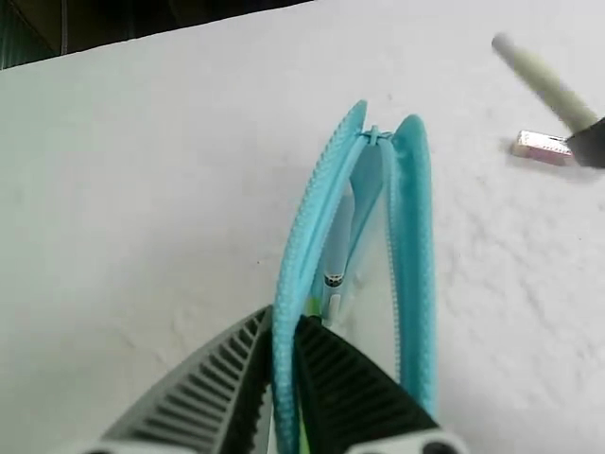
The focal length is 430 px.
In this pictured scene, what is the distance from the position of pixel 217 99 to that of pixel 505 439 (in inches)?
14.47

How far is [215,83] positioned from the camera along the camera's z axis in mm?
428

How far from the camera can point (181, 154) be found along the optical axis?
15.57 inches

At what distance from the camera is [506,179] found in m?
0.358

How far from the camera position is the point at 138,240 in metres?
0.362

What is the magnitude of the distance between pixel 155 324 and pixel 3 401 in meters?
0.122

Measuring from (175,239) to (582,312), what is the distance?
1.041 ft

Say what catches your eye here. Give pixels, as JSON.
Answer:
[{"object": "pale blue pen", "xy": [337, 246]}, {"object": "light blue pouch", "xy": [411, 237]}]

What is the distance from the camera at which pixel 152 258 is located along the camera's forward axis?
0.353 metres

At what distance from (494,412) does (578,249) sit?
14.2 cm

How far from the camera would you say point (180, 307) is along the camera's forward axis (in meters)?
0.334

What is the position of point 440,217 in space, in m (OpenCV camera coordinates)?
(0.112, -0.009, 0.349)

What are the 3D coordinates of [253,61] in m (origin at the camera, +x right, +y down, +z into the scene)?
(-0.049, -0.169, 0.436)

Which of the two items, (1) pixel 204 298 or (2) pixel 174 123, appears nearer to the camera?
(1) pixel 204 298

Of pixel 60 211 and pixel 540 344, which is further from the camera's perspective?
pixel 60 211

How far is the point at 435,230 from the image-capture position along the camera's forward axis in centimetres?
34.4

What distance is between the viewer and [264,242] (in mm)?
351

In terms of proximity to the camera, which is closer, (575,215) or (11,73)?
(575,215)
